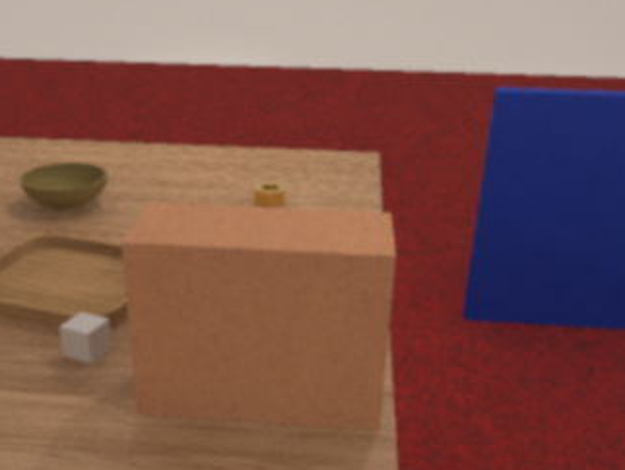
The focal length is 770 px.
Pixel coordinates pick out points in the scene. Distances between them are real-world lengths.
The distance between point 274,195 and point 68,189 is 0.26 metres.
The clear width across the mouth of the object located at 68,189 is 0.10 metres.
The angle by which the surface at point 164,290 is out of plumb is 0°.
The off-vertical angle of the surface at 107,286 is 90°.
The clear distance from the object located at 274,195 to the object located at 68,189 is 0.19 metres.
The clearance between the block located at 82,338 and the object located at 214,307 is 0.05 metres.
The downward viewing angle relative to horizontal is 23°.
